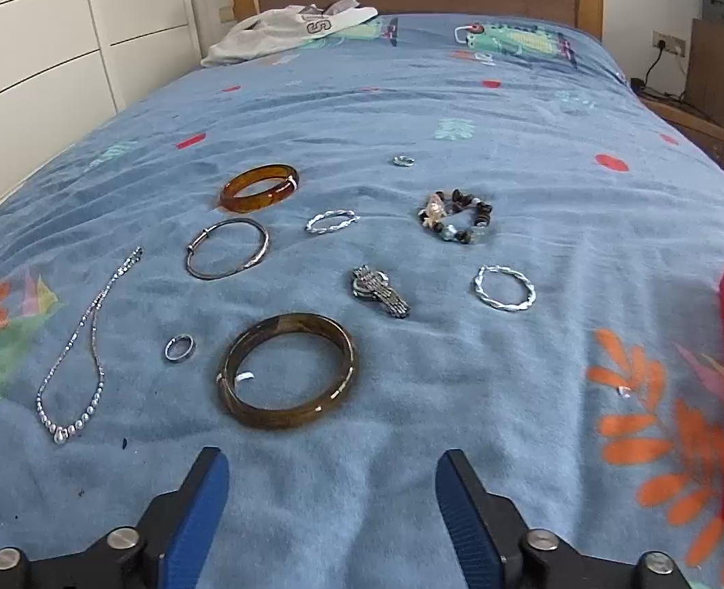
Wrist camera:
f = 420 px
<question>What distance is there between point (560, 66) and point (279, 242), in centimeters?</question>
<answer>115.5 cm.</answer>
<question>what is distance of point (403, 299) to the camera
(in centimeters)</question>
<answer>25.2 cm.</answer>
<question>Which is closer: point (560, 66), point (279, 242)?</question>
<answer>Point (279, 242).</answer>
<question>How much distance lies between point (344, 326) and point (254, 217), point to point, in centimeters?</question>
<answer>16.0 cm.</answer>
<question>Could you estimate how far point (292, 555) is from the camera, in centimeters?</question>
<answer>14.6 cm.</answer>
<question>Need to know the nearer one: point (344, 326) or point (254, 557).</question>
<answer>Point (254, 557).</answer>
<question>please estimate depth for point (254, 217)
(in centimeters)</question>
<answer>34.9 cm.</answer>
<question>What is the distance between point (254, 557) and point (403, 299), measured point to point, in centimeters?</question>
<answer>16.4 cm.</answer>
